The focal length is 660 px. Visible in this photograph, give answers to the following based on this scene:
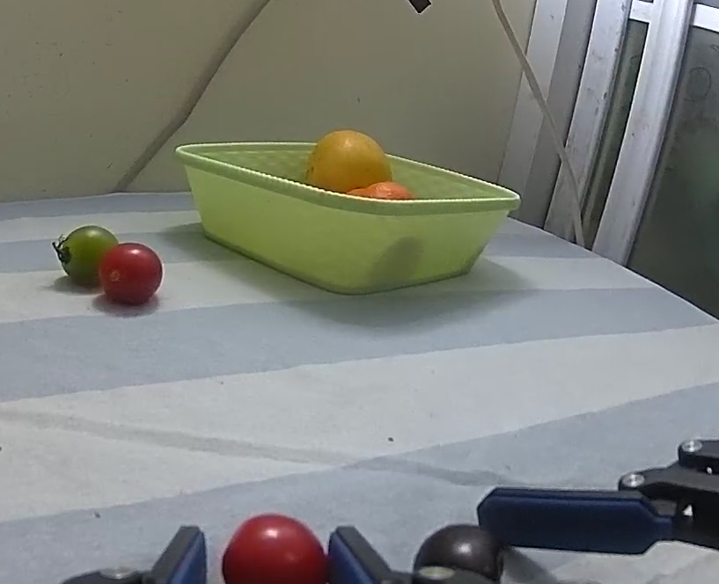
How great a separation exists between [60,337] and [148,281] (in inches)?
1.98

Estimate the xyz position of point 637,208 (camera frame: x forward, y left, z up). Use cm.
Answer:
(59.2, -26.8, 8.6)

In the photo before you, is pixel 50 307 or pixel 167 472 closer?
pixel 167 472

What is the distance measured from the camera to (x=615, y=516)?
161mm

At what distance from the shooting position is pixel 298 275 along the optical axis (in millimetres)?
348

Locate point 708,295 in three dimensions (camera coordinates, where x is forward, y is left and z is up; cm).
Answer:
(55.6, -32.9, 0.7)

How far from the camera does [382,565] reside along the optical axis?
123mm

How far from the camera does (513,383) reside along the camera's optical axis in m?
0.281

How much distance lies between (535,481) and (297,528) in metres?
0.106

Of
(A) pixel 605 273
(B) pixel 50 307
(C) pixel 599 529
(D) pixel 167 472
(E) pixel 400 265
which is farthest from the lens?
(A) pixel 605 273

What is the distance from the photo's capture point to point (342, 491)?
0.634ft

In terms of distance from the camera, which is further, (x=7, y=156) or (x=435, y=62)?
(x=435, y=62)

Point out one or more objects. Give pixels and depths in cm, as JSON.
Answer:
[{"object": "green tomato", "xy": [88, 251], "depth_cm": 28.7}, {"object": "yellow-orange fruit", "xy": [348, 162], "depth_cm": 43.2}, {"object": "red cherry tomato", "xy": [273, 564], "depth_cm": 13.6}, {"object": "green basket", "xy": [348, 219], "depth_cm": 30.9}]

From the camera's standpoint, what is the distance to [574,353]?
328mm

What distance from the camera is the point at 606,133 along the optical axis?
2.160ft

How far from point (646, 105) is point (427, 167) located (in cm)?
26.9

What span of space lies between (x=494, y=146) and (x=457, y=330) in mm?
440

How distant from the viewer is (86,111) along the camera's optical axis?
462mm
